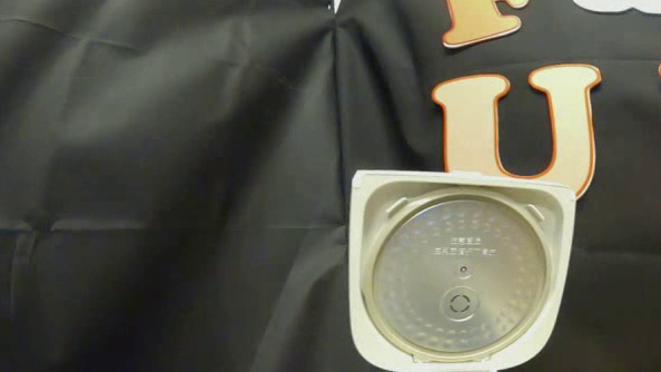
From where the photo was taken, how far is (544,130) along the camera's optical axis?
1.780 feet

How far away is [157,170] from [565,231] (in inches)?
24.35

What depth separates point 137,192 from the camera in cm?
54.8

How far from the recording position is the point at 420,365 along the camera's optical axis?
32.1 centimetres

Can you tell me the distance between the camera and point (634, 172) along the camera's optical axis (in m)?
0.42

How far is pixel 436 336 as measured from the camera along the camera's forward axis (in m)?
0.33

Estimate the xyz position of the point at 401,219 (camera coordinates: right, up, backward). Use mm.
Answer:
(67, -36, -330)

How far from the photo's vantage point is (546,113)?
54.3 centimetres

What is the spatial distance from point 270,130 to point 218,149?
16.1cm

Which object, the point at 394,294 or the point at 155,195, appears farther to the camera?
the point at 155,195

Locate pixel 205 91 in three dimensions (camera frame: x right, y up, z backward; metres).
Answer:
(-0.263, 0.227, -0.690)

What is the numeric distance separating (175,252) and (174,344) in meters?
0.18

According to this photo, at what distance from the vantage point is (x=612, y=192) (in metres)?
0.44

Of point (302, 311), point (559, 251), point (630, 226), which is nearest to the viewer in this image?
point (559, 251)

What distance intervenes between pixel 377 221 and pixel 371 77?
747 mm

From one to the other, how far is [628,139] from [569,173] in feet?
0.42

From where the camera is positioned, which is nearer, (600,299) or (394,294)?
(394,294)

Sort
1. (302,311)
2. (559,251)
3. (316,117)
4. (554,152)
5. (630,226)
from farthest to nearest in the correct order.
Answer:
(316,117)
(302,311)
(554,152)
(630,226)
(559,251)

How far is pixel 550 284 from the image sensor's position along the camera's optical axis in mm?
303

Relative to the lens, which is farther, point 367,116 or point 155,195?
point 367,116

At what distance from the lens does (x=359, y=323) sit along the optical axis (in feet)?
1.08

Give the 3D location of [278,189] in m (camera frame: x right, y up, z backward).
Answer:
(-0.114, -0.008, -0.778)

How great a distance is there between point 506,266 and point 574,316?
0.33 metres
